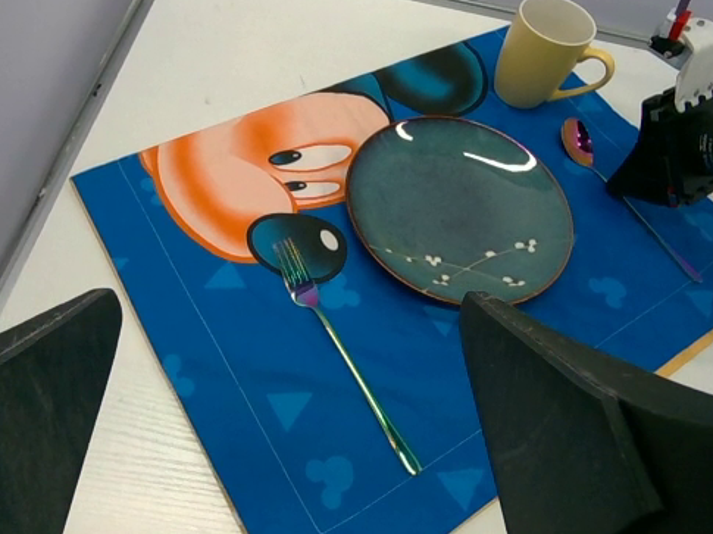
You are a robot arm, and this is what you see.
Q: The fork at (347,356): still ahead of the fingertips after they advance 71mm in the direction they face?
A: yes
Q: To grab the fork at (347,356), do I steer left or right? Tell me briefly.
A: Right.
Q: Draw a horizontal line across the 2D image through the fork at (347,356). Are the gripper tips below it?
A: No.
